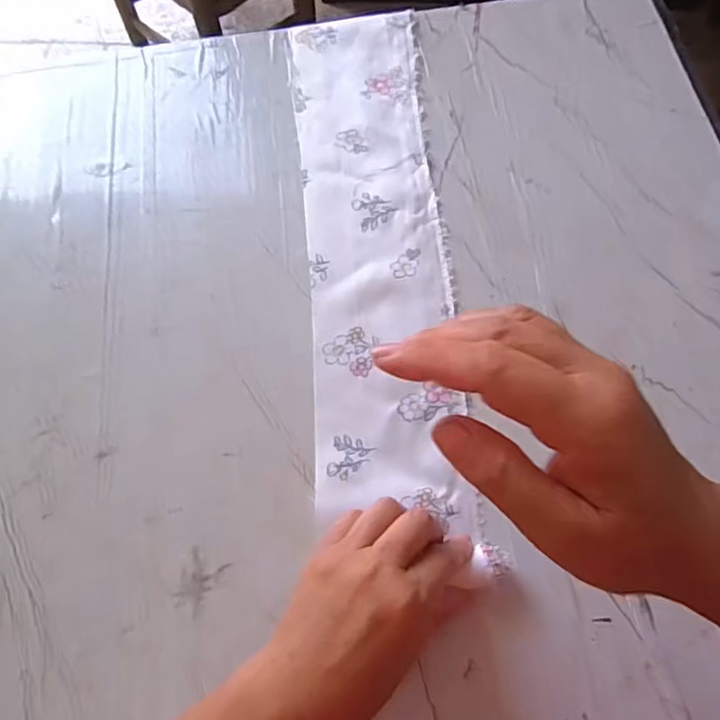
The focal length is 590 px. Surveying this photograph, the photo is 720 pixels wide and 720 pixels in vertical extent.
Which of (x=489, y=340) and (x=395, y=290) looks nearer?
(x=489, y=340)

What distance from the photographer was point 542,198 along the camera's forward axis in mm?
461

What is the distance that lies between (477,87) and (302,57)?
15.4 centimetres

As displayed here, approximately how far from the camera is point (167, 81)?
0.53m

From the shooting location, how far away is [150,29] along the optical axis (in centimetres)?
145.0

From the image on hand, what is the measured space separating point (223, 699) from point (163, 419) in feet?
0.61

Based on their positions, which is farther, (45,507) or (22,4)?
(22,4)

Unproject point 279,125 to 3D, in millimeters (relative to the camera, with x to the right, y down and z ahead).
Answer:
(-64, -190, 503)

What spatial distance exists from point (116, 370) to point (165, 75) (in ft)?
0.91

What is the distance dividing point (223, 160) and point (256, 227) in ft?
0.24

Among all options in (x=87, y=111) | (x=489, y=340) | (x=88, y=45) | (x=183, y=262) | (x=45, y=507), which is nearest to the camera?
(x=489, y=340)

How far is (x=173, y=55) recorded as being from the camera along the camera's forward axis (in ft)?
1.79

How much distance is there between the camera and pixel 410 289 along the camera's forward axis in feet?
1.41

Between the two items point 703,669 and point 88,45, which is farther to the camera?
point 88,45

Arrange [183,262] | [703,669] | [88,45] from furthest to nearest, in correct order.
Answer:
1. [88,45]
2. [183,262]
3. [703,669]

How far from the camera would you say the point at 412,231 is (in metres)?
0.45

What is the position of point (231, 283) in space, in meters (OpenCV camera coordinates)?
(-0.093, -0.055, 0.444)

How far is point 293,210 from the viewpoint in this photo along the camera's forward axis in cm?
46.7

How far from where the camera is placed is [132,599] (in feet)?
1.17

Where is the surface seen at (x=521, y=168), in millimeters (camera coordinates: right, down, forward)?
(131, -151, 475)

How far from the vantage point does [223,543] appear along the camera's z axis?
0.36 m

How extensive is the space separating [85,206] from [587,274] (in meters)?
0.39

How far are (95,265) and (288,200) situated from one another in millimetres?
151
